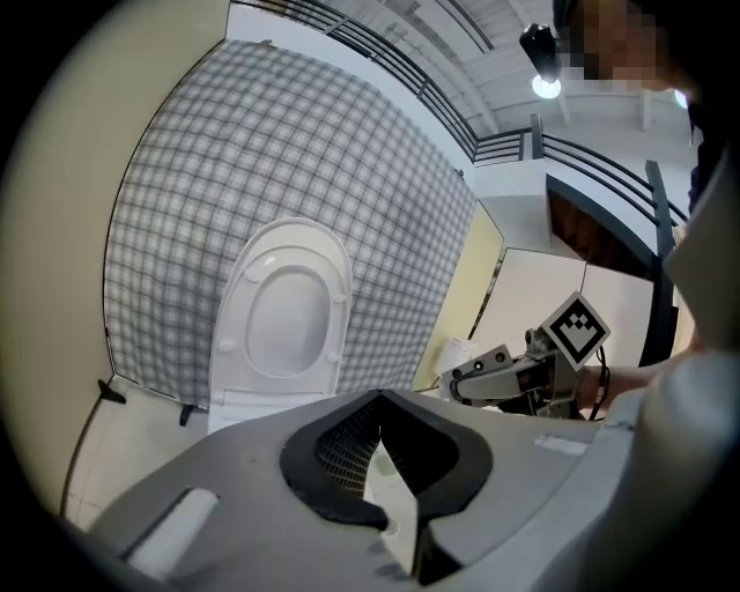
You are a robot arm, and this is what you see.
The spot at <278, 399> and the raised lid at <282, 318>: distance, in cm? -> 24.4 centimetres.
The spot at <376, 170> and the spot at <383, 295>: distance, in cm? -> 62.4 centimetres.
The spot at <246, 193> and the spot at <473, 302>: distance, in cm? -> 177.9 centimetres.
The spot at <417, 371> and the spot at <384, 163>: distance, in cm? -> 143.8 centimetres.
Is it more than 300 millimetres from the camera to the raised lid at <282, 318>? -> Yep.
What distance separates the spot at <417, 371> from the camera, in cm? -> 134.9 centimetres.
